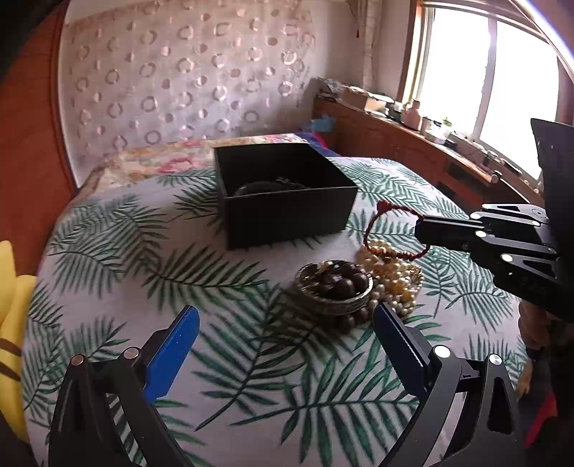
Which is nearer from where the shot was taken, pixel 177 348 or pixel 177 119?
pixel 177 348

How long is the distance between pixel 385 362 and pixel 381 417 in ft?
0.142

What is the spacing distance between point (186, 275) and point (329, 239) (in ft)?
0.468

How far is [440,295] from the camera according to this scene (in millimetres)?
182

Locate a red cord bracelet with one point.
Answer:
(391,230)

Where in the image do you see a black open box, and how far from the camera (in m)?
(287, 201), 0.180 m

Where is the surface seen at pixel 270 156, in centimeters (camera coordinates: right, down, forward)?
(-2.1, -11.4, 27.0)

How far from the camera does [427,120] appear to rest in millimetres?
1173

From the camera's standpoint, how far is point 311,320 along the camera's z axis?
0.516 feet

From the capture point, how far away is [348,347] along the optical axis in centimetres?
14.3

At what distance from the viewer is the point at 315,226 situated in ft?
0.706

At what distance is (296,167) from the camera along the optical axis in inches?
11.32

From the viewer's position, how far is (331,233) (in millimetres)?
232

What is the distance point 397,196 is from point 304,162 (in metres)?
0.165

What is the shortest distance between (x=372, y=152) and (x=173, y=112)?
66.65 inches

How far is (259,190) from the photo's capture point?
0.268m

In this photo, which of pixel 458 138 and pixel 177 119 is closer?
pixel 458 138

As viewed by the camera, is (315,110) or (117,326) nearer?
(117,326)

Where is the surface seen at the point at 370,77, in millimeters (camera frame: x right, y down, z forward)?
(797, -1593, 1551)

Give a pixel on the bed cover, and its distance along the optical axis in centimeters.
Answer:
(179, 287), 16.4 centimeters

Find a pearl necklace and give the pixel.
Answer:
[395,277]
